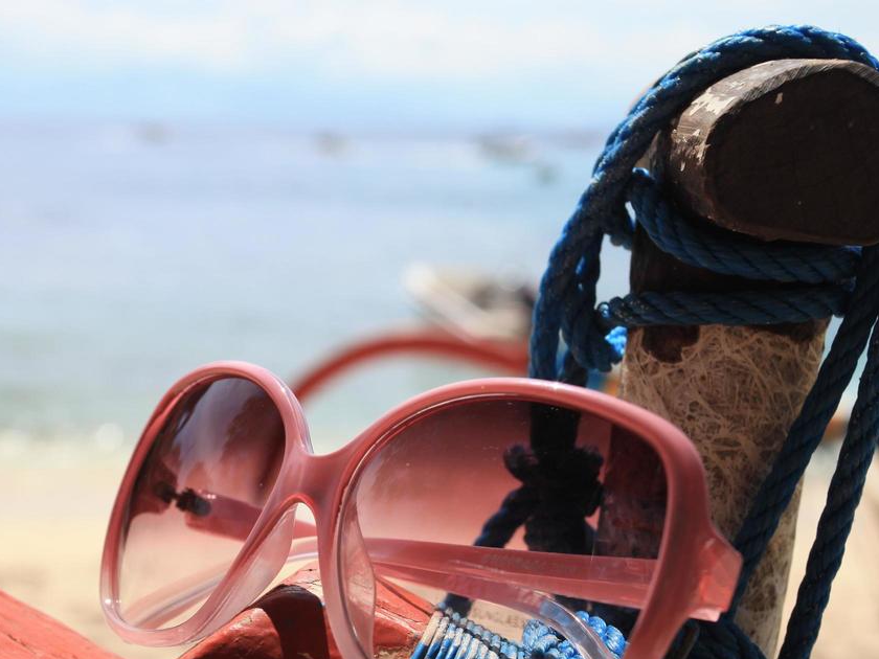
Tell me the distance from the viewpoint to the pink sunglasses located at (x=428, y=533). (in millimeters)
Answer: 321 millimeters.
